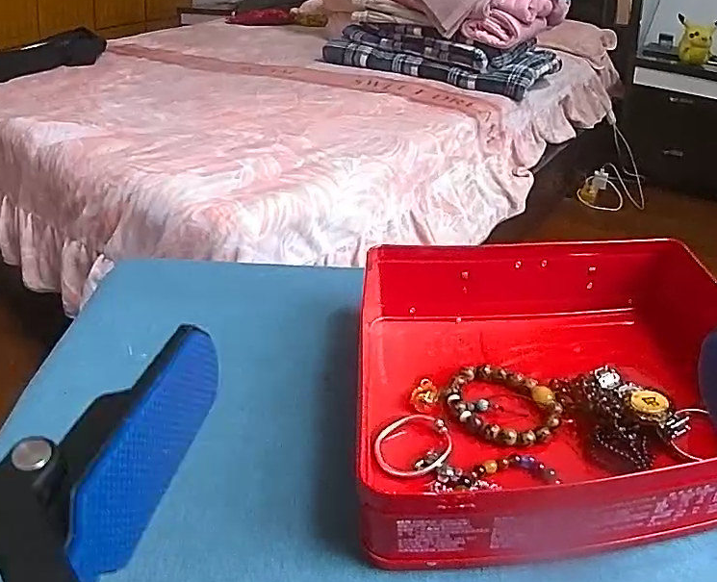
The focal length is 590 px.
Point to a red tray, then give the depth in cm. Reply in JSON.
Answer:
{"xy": [514, 291], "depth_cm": 44.1}

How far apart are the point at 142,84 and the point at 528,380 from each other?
1273 mm

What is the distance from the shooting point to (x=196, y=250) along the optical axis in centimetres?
74.3

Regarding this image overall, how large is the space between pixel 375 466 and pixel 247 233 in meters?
0.456

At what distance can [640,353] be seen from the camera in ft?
1.330

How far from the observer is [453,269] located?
0.432 meters

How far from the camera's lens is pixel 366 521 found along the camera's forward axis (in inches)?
10.23

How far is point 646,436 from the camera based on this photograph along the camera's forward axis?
12.67 inches

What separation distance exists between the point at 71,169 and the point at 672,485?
3.124 ft

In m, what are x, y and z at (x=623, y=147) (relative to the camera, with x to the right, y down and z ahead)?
(0.921, -0.484, 1.875)

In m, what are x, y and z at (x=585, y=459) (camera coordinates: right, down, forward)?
(0.130, 0.105, 0.326)

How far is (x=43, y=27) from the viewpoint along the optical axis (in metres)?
2.649

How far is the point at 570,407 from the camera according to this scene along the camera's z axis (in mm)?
355

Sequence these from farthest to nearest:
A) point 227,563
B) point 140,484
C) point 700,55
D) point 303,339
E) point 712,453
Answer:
1. point 700,55
2. point 303,339
3. point 712,453
4. point 227,563
5. point 140,484

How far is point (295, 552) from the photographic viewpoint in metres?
0.286

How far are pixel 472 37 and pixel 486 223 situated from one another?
1.540 feet

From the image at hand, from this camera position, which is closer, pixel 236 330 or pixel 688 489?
pixel 688 489

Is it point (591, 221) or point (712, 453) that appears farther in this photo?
point (591, 221)

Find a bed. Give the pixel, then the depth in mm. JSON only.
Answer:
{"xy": [264, 137], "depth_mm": 968}
